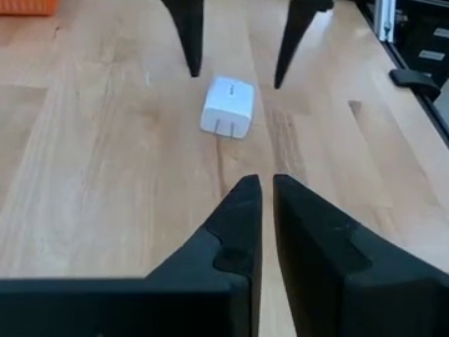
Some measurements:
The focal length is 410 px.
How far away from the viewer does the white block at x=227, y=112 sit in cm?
about 32.2cm

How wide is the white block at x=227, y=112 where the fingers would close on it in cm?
about 3.8cm

